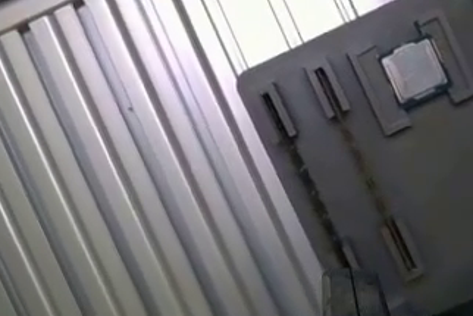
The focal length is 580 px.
Q1. How wide is the processor chip at (x=414, y=69), so I know how far to open the claw?
(A) 18 mm (B) 33 mm
A1. (B)

Q2. How long would a straight line from the processor chip at (x=414, y=69) to the grey parts holder at (x=394, y=182) be?
(A) 73 mm (B) 112 mm
A2. (A)

Q3. Tell me the distance between the camera and the processor chip at (x=414, y=69).
(A) 185 mm (B) 357 mm
A3. (B)

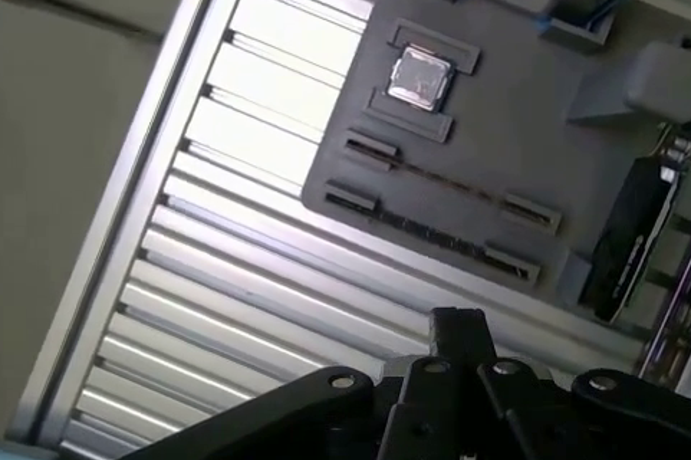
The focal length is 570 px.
Q4. How long would a straight line from the grey parts holder at (x=481, y=180) to the processor chip at (x=421, y=76) be?
(A) 77 mm (B) 163 mm (C) 37 mm
A4. (A)

Q5. Tell me the distance between the camera and the processor chip at (x=421, y=76).
(A) 116 mm (B) 357 mm (C) 204 mm
A5. (B)

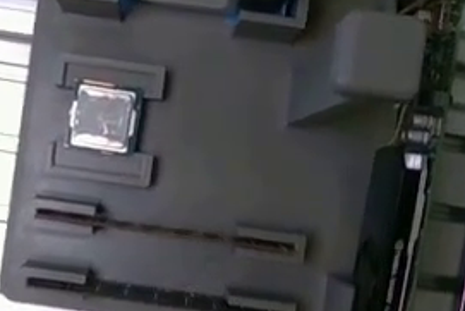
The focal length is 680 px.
Q6. How long would a straight line from the grey parts holder at (x=222, y=222) to the processor chip at (x=103, y=117) be?
(A) 40 mm (B) 58 mm (C) 85 mm (D) 125 mm
A6. (C)

Q7. Tell me the distance between the camera and the processor chip at (x=103, y=117).
(A) 973 mm (B) 590 mm (C) 358 mm (D) 217 mm
A7. (C)

